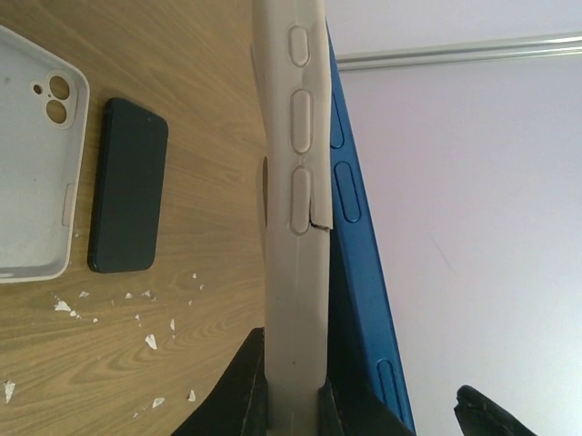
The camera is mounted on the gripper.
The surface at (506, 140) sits 69.9cm from the camera.
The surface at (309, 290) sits 6.3cm from the camera.
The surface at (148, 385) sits 35.9cm from the camera.
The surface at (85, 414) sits 28.8cm from the camera.
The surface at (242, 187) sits 53.2cm from the camera.
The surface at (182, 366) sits 41.2cm from the camera.
